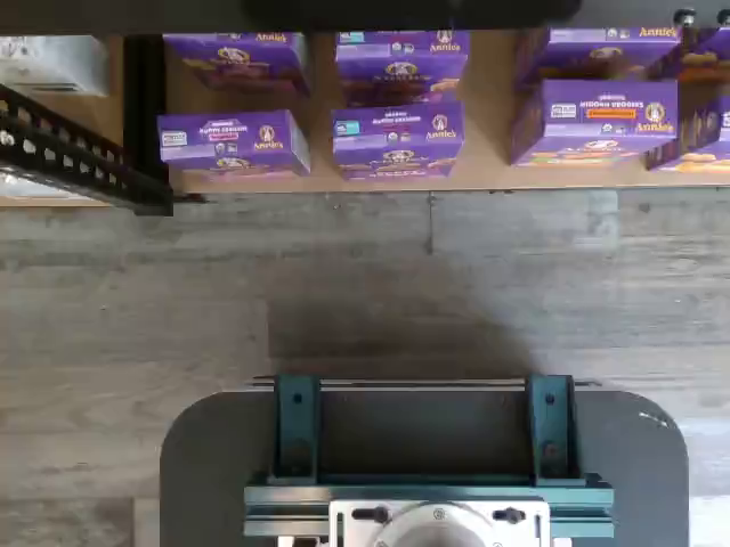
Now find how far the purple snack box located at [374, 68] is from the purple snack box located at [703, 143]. Around 0.372 m.
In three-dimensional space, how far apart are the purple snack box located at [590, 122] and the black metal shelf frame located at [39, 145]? Around 0.534 m.
